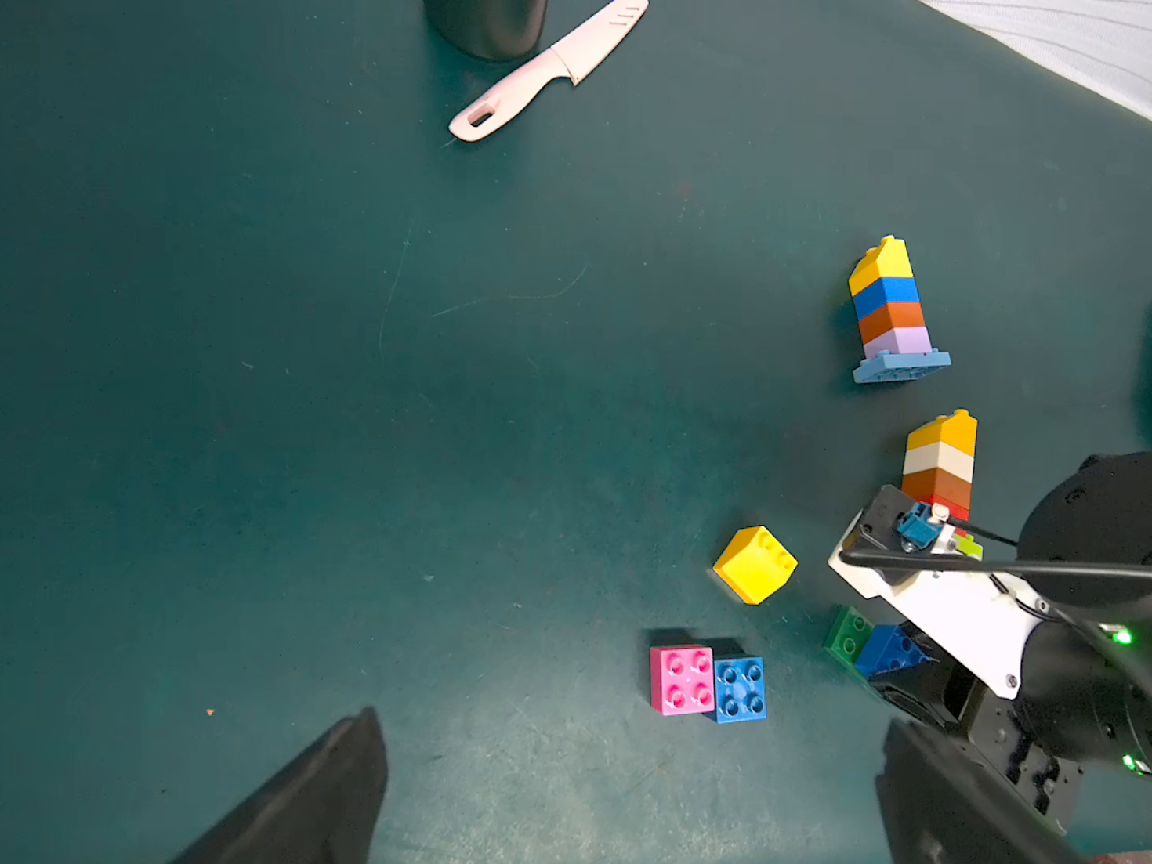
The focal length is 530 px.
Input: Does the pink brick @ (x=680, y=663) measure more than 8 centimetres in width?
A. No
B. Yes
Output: A.
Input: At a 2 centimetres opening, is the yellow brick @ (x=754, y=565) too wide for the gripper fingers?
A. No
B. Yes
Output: B.
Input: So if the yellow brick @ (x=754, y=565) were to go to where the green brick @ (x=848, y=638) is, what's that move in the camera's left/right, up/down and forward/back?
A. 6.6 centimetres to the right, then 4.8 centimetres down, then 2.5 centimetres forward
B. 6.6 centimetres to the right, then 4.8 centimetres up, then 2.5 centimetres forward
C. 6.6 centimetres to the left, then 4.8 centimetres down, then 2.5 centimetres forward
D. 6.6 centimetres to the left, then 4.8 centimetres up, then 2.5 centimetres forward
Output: A.
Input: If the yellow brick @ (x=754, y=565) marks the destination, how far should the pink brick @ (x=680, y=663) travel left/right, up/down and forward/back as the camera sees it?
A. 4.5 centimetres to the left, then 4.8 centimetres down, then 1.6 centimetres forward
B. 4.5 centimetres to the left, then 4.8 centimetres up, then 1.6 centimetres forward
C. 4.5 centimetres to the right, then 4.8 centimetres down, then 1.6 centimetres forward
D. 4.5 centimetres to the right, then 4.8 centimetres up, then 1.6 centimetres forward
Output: D.
